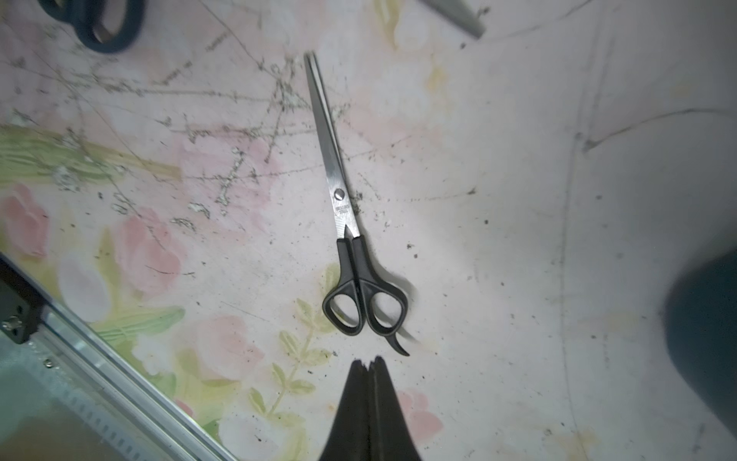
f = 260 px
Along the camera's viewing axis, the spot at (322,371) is 19.1 cm out.
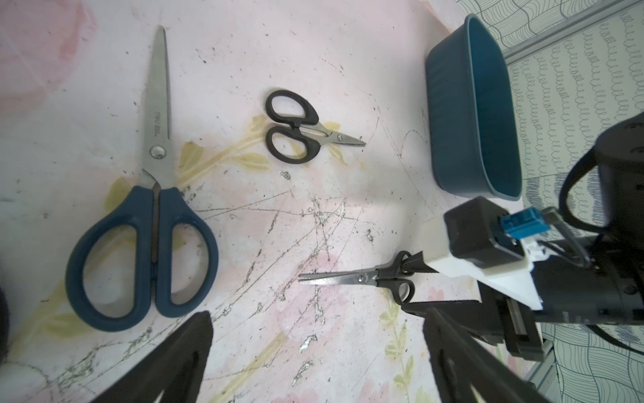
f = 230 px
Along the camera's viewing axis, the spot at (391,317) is 24.3 cm out.
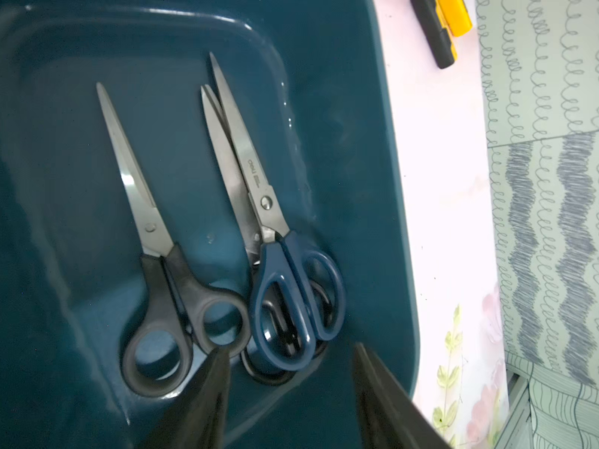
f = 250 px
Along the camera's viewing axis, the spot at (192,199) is 12.8 cm out.
